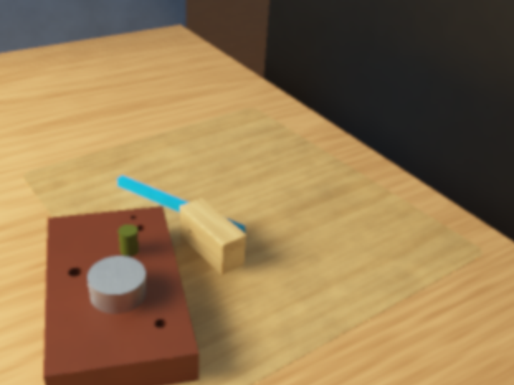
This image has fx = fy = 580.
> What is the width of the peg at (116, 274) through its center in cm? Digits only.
4.7
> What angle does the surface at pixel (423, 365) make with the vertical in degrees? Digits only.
90
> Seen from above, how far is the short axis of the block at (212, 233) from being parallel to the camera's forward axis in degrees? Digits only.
51
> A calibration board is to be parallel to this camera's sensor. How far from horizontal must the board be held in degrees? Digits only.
56
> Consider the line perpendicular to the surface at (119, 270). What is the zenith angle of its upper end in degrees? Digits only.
0
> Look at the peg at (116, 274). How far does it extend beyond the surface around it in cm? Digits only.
2.2
